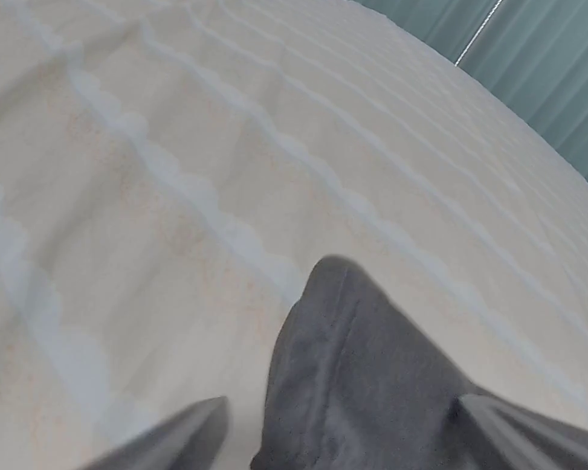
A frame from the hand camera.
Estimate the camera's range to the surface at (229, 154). 16.7cm
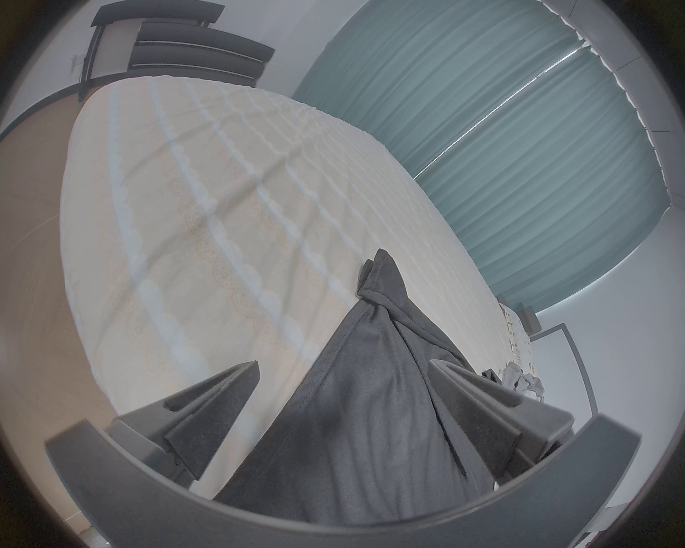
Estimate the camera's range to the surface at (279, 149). 26.9cm
